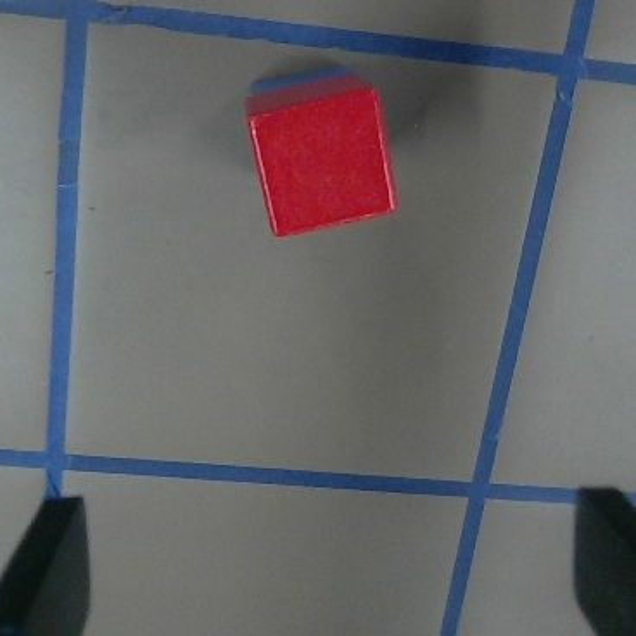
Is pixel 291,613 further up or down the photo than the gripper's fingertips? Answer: Down.
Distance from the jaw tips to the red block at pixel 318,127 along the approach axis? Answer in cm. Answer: 14.7 cm.
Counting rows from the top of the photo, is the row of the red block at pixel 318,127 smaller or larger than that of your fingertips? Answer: Smaller.
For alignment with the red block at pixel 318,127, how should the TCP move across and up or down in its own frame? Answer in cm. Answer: 0.7 cm right, then 7.7 cm up.
